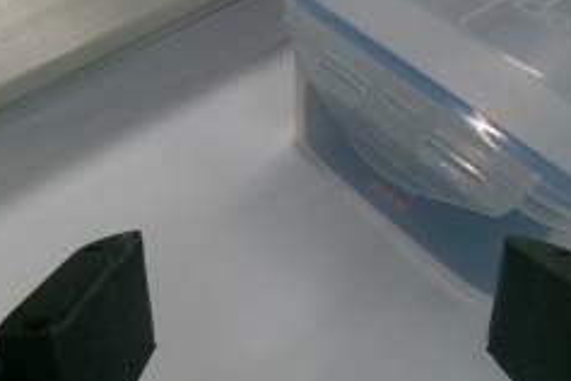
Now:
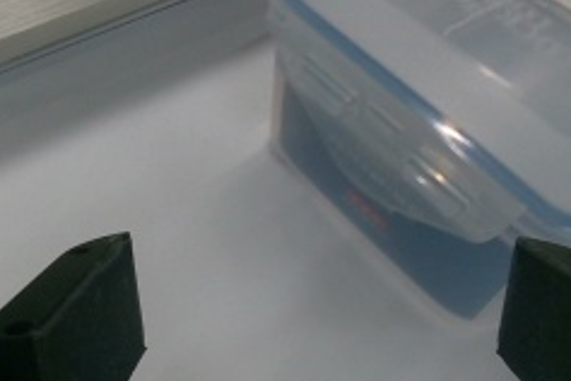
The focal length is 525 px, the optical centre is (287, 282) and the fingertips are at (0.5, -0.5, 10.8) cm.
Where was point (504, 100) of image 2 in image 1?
[516, 77]
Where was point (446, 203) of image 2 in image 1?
[464, 181]
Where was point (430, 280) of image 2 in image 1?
[457, 261]
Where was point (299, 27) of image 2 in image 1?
[315, 27]
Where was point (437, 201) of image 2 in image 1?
[455, 180]
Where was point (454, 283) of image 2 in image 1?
[478, 260]
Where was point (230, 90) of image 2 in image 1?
[256, 93]
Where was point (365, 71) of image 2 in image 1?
[378, 61]
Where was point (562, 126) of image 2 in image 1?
out of view
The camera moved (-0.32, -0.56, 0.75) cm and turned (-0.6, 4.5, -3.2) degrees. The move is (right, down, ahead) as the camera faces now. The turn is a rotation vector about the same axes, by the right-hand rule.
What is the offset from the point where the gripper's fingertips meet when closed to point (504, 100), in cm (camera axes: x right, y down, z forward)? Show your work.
Same point in image 1: (516, 77)
Lens distortion: small
With the camera's turn undone = (516, 77) rotated by (0.6, -4.5, 3.2) degrees = (480, 89)
Parallax in x = 480 − 504 = -24 px
Pixels from centre = 480 − 287 = 193 px
Depth = (focal length × move right − pixels from centre × move ahead) / parallax = (525 × (-0.32) − 193 × 0.75) / (-24) = (-168 − 144.75) / (-24) = -312.75 / (-24) = 13.0 cm
Right of the camera = (x − centre x) × depth / focal length = (504 − 287) × 13.0 / 525 = 5.4 cm
Down from the camera = (y − centre y) × depth / focal length = (100 − 282) × 13.0 / 525 = -4.5 cm
Offset = (right, down, depth) − fingertips = (5.4, -4.5, 13.0) − (0.5, -0.5, 10.8) = (4.9, -4.0, 2.2) cm
If I closed now, would that point be between the fingertips? no
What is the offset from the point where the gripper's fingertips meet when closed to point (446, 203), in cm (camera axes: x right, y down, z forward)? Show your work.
Same point in image 1: (464, 181)
Lens distortion: small
With the camera's turn undone = (464, 181) rotated by (0.6, -4.5, 3.2) degrees = (425, 186)
Parallax in x = 425 − 446 = -21 px
Pixels from centre = 425 − 287 = 138 px
Depth = (focal length × move right − pixels from centre × move ahead) / parallax = (525 × (-0.32) − 138 × 0.75) / (-21) = (-168 − 103.5) / (-21) = -271.5 / (-21) = 12.9 cm
Right of the camera = (x − centre x) × depth / focal length = (446 − 287) × 12.9 / 525 = 3.9 cm
Down from the camera = (y − centre y) × depth / focal length = (203 − 282) × 12.9 / 525 = -1.9 cm
Offset = (right, down, depth) − fingertips = (3.9, -1.9, 12.9) − (0.5, -0.5, 10.8) = (3.4, -1.4, 2.1) cm
If I closed now, would that point be between the fingertips? no
